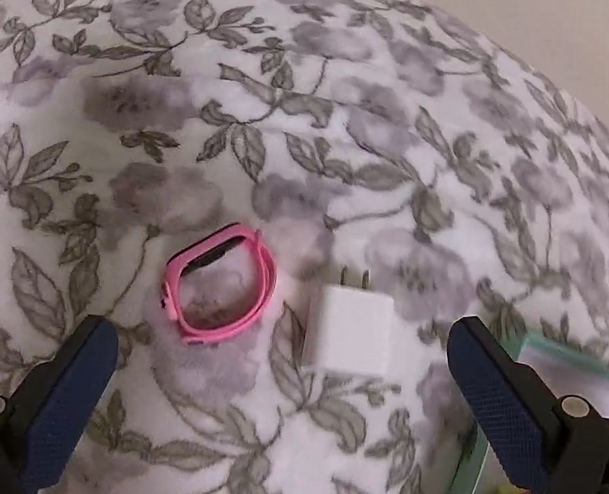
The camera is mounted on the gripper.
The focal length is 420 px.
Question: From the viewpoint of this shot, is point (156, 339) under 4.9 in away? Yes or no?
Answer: No.

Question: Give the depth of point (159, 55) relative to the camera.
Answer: 26.3 cm.

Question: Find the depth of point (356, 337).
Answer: 19.7 cm.

